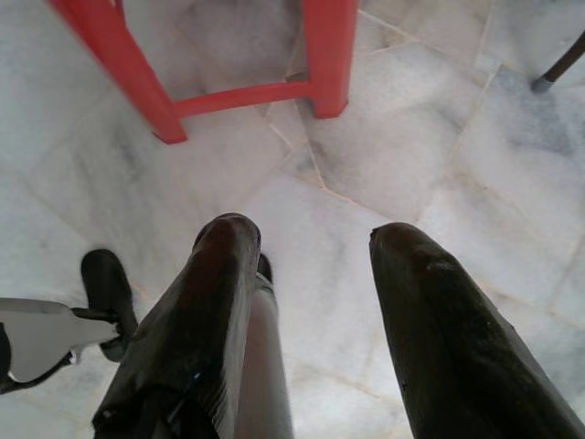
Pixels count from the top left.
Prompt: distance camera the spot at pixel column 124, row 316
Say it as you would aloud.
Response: twenty-one inches

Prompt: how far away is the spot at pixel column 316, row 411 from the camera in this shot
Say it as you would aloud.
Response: twenty-five inches

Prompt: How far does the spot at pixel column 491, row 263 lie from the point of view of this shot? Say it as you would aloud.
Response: twenty-five inches

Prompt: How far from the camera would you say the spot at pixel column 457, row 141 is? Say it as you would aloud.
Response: twenty-five inches

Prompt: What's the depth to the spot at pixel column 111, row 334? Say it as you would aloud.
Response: nineteen inches

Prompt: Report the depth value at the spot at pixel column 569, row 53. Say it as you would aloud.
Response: twenty-five inches

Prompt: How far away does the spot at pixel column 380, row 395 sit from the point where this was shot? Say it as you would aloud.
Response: twenty-five inches

